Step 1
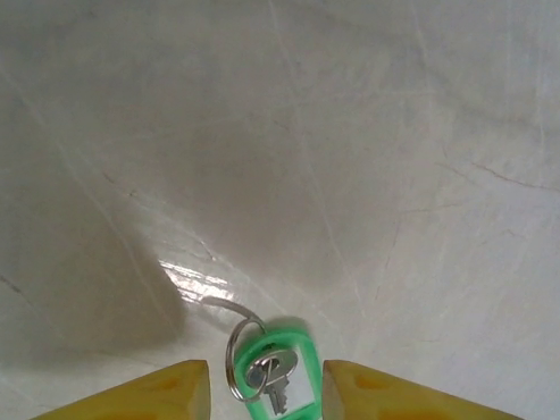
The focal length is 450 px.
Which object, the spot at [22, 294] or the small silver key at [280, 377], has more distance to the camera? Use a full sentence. Seen from the camera, of the spot at [22, 294] and the small silver key at [280, 377] the further one is the small silver key at [280, 377].
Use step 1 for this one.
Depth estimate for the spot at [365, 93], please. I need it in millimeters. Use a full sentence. Measured from the camera, the spot at [365, 93] is 84 mm away.
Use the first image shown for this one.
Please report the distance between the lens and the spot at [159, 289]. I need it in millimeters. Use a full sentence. The estimated depth of the spot at [159, 289] from the camera is 87 mm.
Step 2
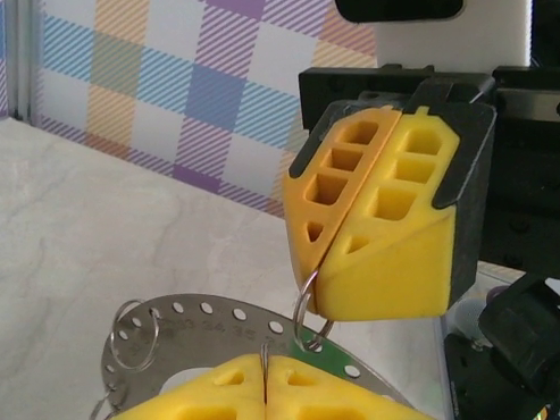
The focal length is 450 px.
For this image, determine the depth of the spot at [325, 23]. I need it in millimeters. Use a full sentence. Relative to the camera, the spot at [325, 23] sits at a depth of 634 mm.
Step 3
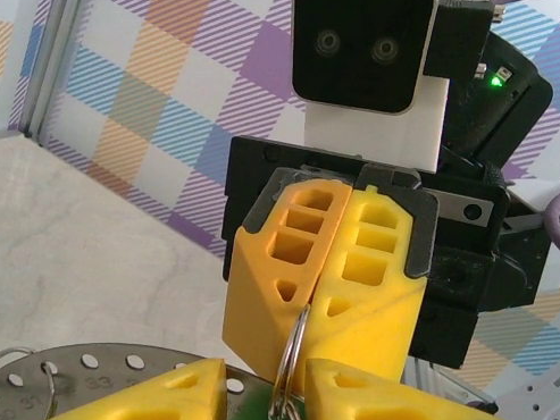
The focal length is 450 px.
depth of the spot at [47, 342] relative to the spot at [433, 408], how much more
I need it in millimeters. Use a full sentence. The depth of the spot at [47, 342] exceeds that of the spot at [433, 408] by 350 mm.
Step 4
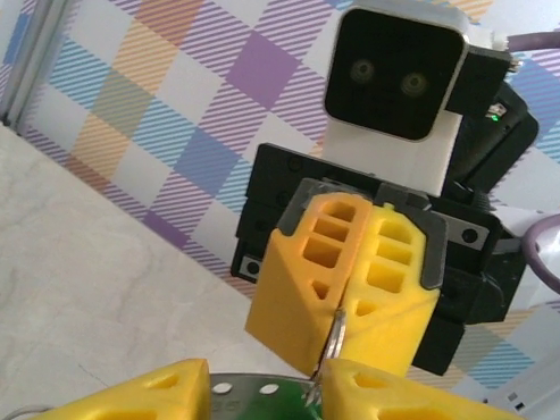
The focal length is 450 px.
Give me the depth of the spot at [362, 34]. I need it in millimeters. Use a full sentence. The spot at [362, 34] appears at a camera distance of 150 mm.
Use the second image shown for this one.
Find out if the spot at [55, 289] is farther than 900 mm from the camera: no
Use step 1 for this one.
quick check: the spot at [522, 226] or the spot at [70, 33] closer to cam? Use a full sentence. For the spot at [522, 226] versus the spot at [70, 33], closer to the camera is the spot at [70, 33].
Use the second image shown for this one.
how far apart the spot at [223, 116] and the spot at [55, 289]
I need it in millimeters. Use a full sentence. Taking depth into account, the spot at [223, 116] and the spot at [55, 289] are 395 mm apart.
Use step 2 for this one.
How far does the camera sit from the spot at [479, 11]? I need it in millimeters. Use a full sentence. The depth of the spot at [479, 11] is 141 mm.
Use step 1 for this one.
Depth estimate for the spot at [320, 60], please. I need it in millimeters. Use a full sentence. The camera is separated from the spot at [320, 60] by 77 mm.
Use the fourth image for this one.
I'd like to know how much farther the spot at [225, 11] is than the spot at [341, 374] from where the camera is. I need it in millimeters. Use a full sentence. The additional distance from the camera to the spot at [225, 11], beyond the spot at [341, 374], is 598 mm.
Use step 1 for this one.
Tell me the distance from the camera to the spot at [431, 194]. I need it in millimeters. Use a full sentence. The range from the camera to the spot at [431, 194] is 107 mm.
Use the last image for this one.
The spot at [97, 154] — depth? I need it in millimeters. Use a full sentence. The scene depth at the spot at [97, 154] is 777 mm.
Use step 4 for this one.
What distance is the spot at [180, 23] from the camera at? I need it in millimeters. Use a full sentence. The distance between the lens and the spot at [180, 23] is 693 mm.
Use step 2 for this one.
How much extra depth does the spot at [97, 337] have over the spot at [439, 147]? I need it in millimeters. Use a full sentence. The difference in camera distance, the spot at [97, 337] minus the spot at [439, 147], is 268 mm.
